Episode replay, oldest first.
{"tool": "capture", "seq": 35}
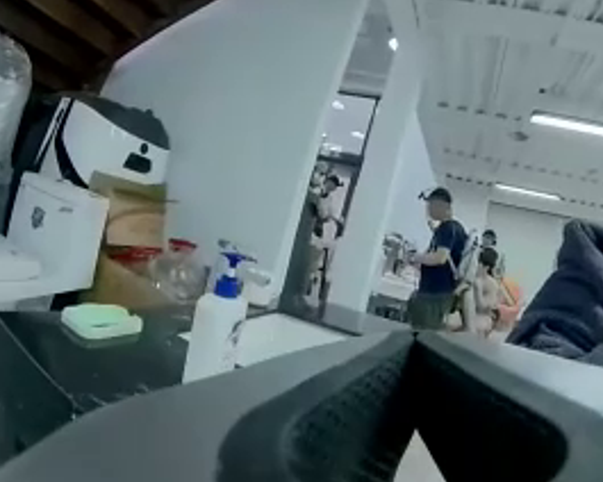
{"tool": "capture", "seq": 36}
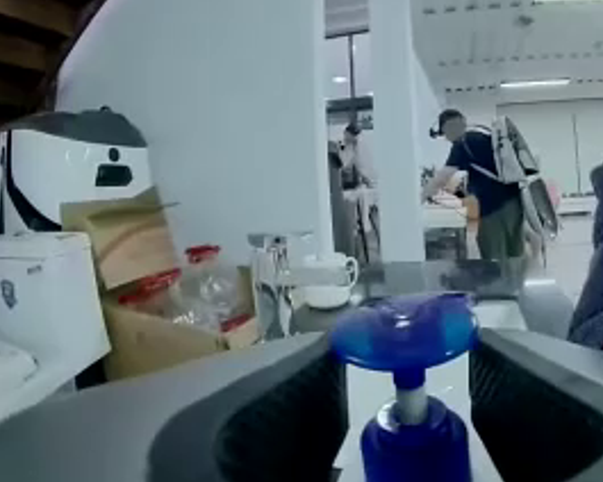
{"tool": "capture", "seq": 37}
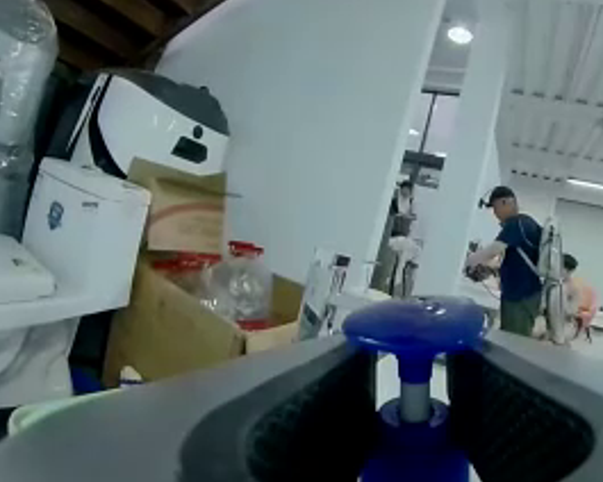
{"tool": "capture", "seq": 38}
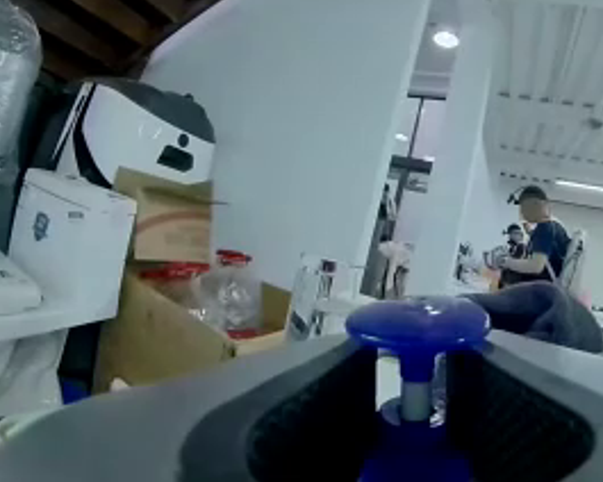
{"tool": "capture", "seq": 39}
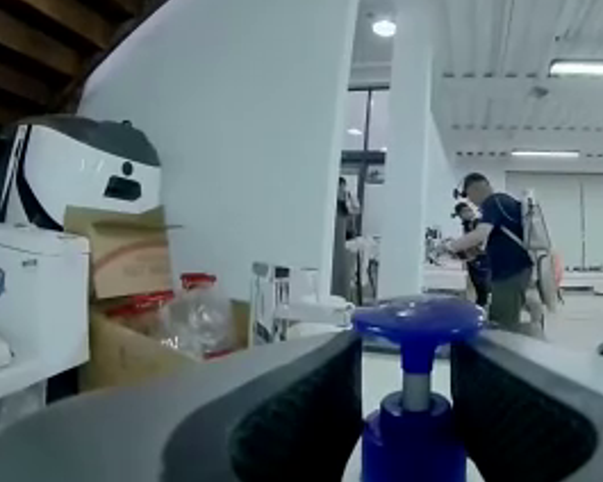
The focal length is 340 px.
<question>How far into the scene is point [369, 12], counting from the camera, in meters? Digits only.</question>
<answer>2.7</answer>
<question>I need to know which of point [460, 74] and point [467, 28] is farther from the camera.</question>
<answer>point [460, 74]</answer>
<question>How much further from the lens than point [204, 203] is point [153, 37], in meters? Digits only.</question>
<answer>0.2</answer>
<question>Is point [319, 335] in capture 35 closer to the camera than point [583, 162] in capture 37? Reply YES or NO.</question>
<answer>YES.</answer>
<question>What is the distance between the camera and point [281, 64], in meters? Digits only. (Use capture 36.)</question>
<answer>1.2</answer>
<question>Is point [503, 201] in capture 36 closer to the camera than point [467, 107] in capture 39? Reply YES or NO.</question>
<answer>YES.</answer>
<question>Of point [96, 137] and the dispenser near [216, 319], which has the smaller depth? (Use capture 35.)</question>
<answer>dispenser near [216, 319]</answer>
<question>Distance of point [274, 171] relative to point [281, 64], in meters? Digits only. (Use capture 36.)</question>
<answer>0.4</answer>
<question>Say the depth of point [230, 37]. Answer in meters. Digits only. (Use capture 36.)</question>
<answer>1.3</answer>
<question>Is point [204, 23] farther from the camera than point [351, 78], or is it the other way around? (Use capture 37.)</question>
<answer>point [204, 23]</answer>
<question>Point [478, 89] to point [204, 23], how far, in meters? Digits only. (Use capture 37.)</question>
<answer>1.8</answer>
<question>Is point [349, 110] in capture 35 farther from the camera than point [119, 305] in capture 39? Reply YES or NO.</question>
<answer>YES.</answer>
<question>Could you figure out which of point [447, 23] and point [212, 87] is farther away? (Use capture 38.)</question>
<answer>point [447, 23]</answer>
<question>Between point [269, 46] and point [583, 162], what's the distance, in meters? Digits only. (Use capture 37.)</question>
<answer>4.3</answer>
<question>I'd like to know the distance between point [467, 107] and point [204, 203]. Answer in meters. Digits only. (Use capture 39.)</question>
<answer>3.6</answer>
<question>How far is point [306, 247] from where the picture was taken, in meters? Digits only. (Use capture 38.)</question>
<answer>1.3</answer>
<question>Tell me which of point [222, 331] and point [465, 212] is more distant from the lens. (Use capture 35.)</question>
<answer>point [465, 212]</answer>
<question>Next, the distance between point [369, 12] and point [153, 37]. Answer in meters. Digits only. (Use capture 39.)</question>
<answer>2.0</answer>
